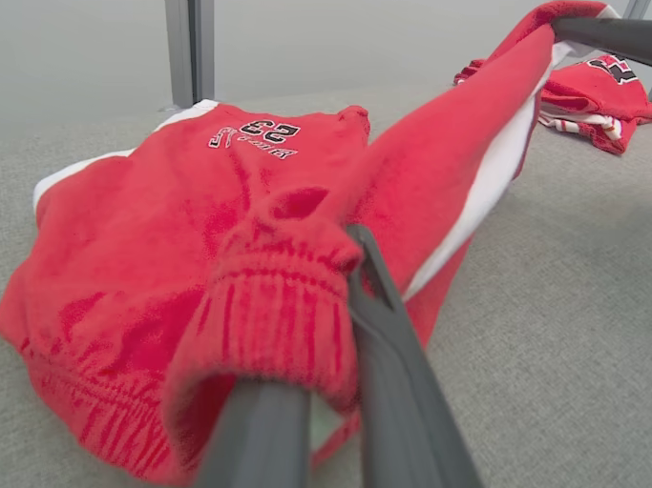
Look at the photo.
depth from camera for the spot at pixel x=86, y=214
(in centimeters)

21.2 centimeters

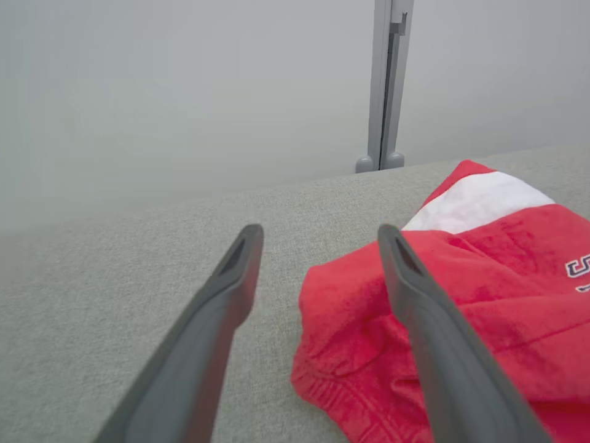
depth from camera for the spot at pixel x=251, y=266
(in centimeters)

8.9 centimeters

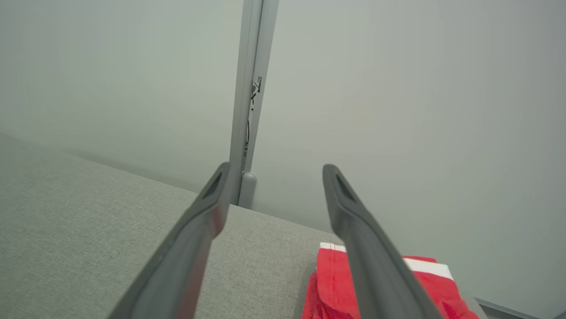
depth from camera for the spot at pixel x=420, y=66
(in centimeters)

44.2 centimeters

